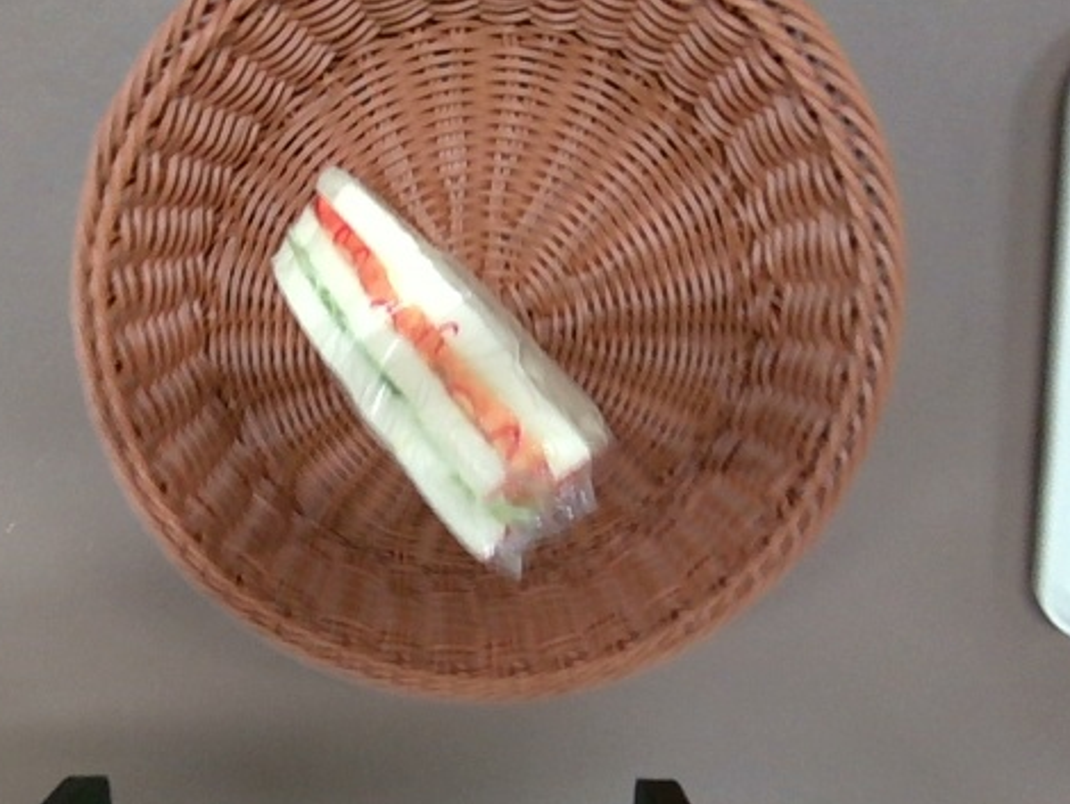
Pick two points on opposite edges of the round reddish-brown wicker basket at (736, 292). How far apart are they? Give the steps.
True span ≈ 28.8 cm
Edges: (76, 323), (900, 323)
Span in pixels = 900 - 76 = 824 px
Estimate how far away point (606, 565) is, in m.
0.38
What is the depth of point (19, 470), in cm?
39.0
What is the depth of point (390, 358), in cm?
28.2
